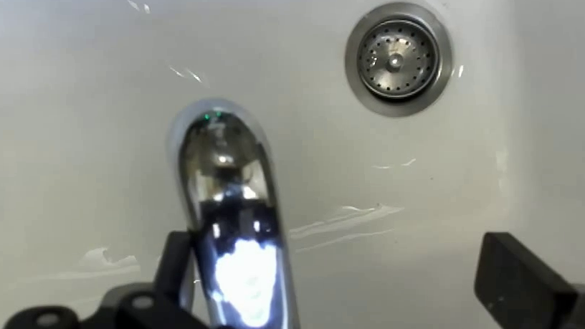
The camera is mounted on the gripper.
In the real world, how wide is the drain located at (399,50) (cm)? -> 10.8 centimeters.
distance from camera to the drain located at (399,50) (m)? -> 0.519 meters.
